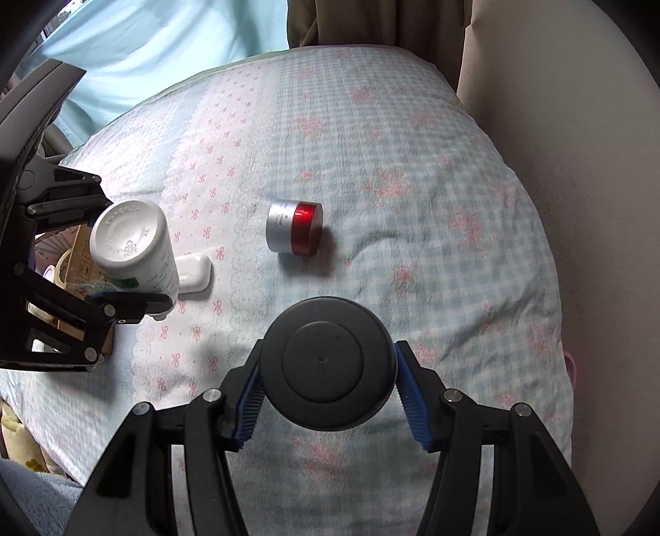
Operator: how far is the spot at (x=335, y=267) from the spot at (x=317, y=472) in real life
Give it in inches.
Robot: 7.6 in.
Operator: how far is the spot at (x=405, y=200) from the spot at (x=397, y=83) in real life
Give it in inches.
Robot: 11.7 in.
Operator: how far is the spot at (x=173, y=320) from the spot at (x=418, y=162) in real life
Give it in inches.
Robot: 13.6 in.
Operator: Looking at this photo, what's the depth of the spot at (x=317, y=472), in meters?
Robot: 0.173 m.
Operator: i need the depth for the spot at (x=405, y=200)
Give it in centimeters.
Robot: 25.5 cm.
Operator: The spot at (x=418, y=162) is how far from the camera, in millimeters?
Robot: 273 mm.
